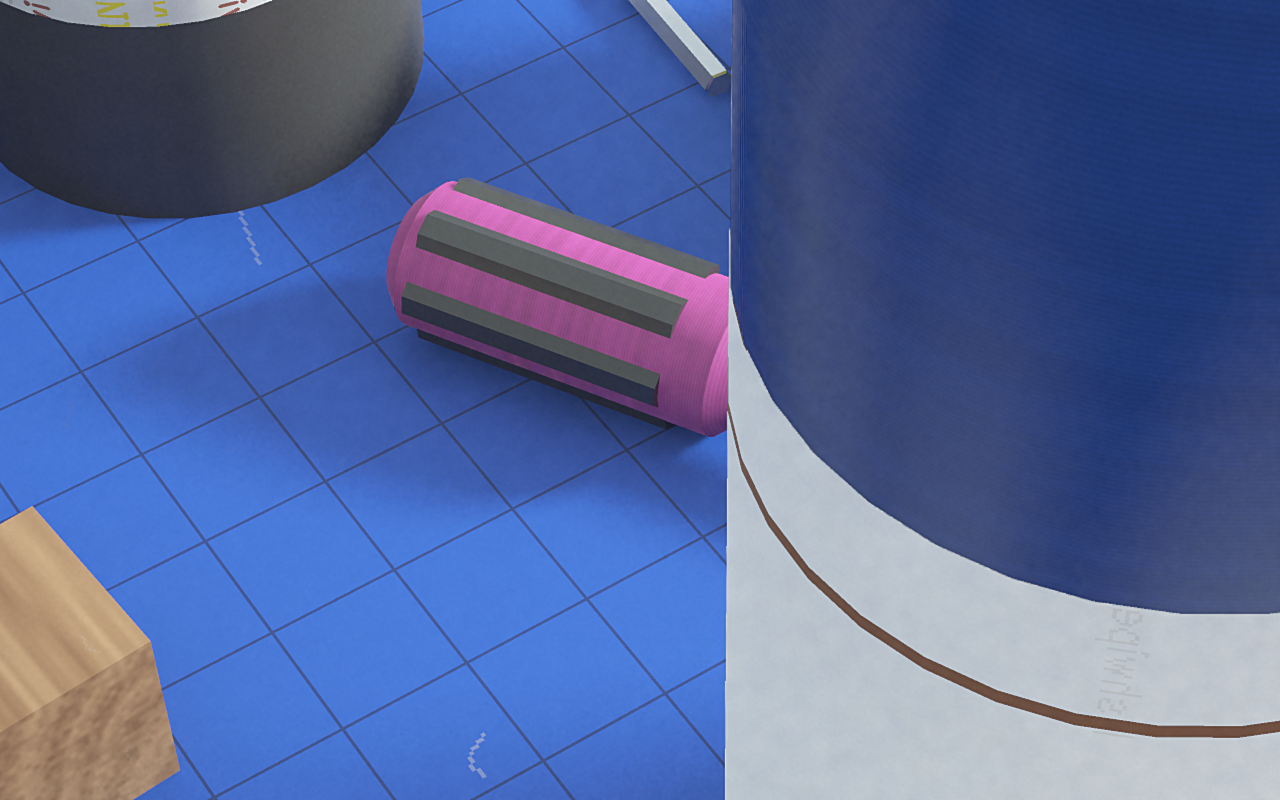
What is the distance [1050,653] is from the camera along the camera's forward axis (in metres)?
0.240

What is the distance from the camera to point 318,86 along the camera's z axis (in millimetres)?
466

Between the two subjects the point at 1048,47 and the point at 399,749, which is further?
the point at 399,749

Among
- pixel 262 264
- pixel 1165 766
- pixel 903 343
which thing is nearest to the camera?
pixel 903 343

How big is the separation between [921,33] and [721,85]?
28.2 centimetres

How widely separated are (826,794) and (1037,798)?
26 millimetres

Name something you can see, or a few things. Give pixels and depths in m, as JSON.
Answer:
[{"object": "screwdriver", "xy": [566, 303], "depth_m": 0.433}]

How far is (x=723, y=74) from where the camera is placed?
0.488 m

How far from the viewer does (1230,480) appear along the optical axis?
22.1 cm

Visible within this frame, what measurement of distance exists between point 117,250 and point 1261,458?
0.283m

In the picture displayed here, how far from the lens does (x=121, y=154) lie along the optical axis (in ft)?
1.526

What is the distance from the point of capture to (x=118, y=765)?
396 mm

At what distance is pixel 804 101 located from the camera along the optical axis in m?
0.219

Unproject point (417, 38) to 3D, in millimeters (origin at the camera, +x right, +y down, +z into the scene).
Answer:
(-36, -59, 491)

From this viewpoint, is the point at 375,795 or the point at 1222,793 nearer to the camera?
the point at 1222,793

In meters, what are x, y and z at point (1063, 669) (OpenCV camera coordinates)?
(0.034, 0.021, 0.241)

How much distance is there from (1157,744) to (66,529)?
225 mm

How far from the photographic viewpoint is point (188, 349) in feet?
1.498
